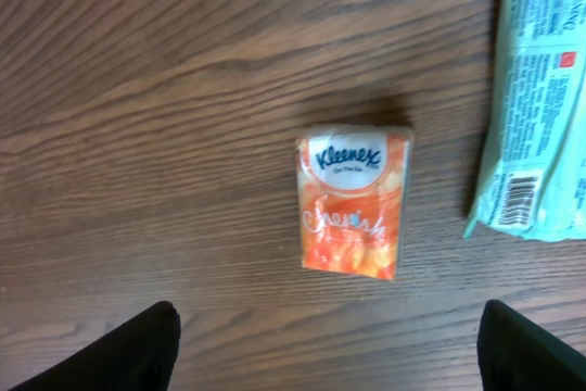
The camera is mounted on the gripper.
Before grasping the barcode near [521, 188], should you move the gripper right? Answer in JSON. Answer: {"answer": true}
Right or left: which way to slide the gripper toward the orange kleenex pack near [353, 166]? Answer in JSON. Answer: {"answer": "right"}
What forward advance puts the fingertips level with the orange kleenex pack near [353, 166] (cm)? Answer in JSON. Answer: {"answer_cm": 7.6}
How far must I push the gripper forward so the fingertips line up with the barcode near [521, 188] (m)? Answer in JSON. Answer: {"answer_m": 0.063}
